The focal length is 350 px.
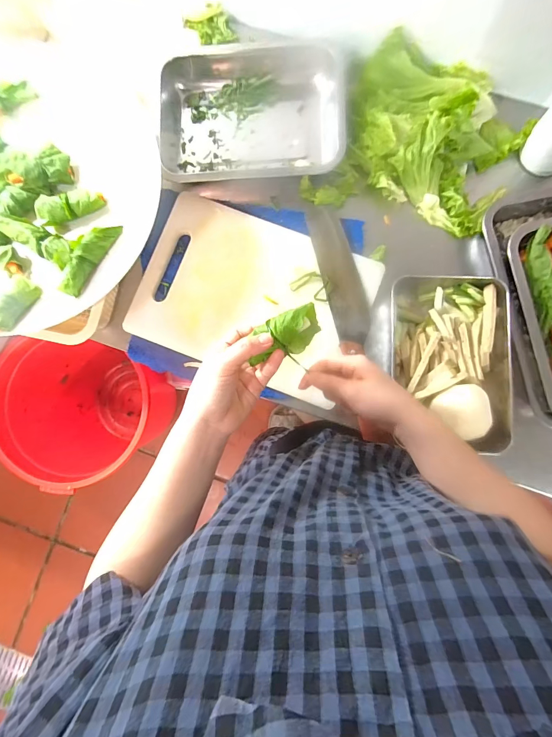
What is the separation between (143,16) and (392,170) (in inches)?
18.18

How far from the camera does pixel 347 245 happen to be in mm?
487

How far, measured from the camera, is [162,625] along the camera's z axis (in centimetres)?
18.1

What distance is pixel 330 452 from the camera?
353 mm

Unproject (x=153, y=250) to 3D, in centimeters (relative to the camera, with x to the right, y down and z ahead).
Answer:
(-17.5, -16.9, 50.7)

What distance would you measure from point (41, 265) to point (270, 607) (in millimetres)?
451

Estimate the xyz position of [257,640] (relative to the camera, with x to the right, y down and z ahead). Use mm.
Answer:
(-9, 135, 175)

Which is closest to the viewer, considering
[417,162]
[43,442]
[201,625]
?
[201,625]

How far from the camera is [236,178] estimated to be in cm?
52.0

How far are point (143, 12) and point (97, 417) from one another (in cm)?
116.8

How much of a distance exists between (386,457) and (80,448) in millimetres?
1107

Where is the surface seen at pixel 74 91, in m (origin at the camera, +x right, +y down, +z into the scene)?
(-0.283, -0.389, 0.497)

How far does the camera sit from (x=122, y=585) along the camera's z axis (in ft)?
0.965

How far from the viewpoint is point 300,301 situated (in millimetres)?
479

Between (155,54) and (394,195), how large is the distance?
0.411 metres

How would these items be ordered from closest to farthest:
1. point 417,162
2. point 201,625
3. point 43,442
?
point 201,625
point 417,162
point 43,442

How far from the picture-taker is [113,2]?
55.7cm

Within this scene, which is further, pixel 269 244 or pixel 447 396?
pixel 269 244

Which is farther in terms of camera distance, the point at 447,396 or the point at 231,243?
the point at 231,243

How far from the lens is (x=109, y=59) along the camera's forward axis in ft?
1.711

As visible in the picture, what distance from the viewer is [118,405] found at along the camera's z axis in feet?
4.377

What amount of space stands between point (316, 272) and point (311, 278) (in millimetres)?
10
